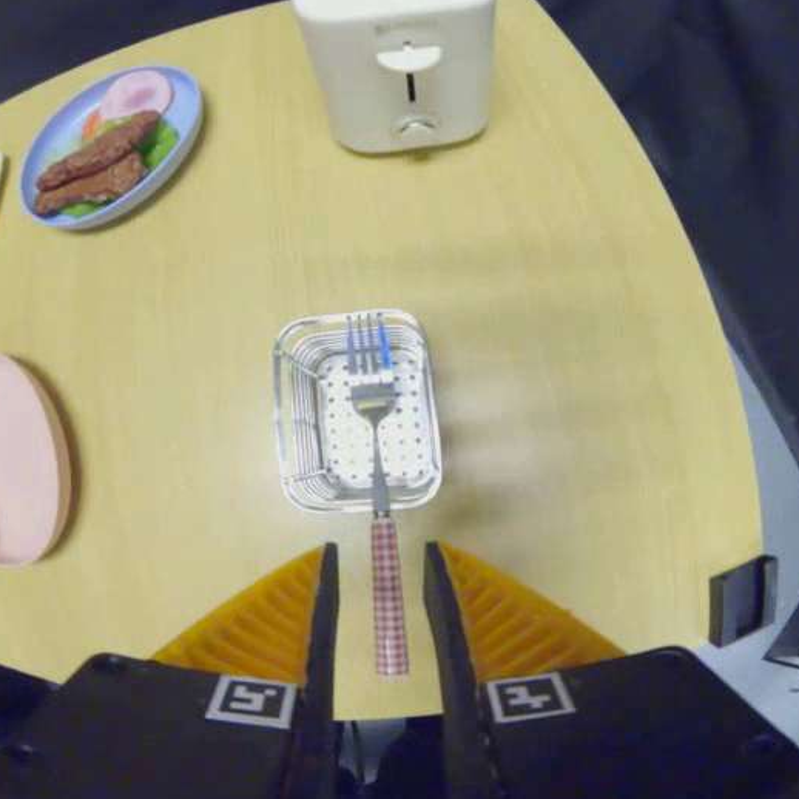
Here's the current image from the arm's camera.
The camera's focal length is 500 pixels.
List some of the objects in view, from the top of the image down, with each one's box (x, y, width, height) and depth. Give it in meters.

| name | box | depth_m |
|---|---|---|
| blue plate | [15, 66, 189, 164] | 0.390 |
| brown grilled meat | [35, 110, 125, 81] | 0.352 |
| brown grilled meat | [34, 151, 113, 65] | 0.346 |
| silver wire basket | [273, 310, 168, 204] | 0.298 |

